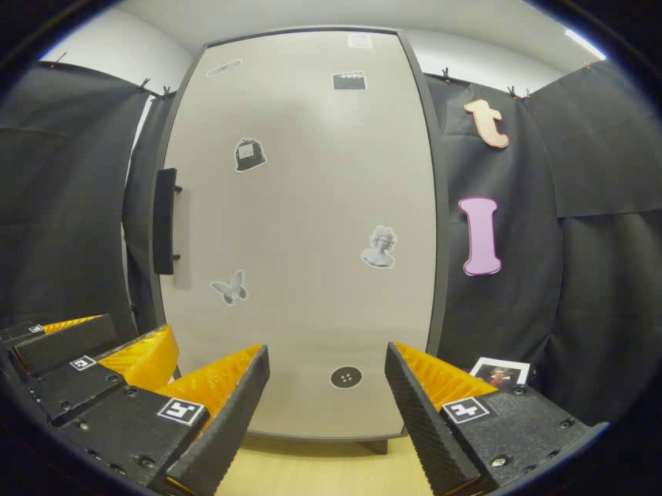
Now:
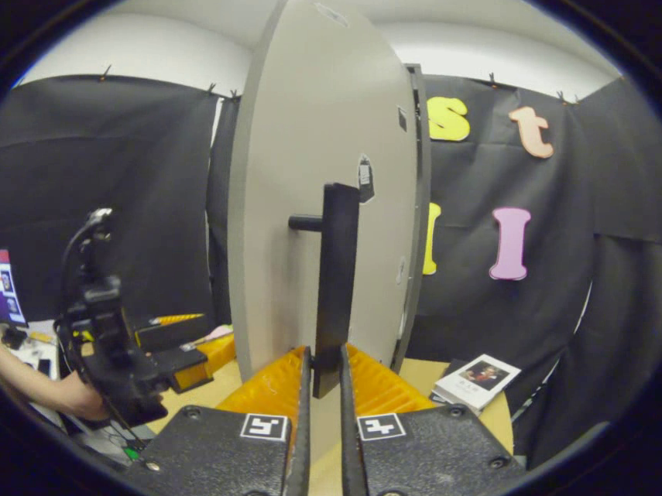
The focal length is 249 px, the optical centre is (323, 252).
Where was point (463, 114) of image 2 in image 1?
hidden
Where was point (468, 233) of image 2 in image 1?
hidden
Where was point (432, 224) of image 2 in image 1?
hidden
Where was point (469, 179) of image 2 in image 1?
hidden
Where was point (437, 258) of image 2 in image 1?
hidden
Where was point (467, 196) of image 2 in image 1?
hidden
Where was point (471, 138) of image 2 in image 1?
hidden
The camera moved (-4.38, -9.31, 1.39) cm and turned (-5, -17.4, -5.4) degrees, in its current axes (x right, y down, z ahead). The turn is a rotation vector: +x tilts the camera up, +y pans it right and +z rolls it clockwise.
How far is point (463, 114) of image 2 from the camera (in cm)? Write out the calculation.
Match in image 1: hidden, so can't triangulate
Estimated depth: about 71.6 cm
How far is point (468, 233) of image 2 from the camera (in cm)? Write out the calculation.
Match in image 1: hidden, so can't triangulate
Estimated depth: about 78.2 cm
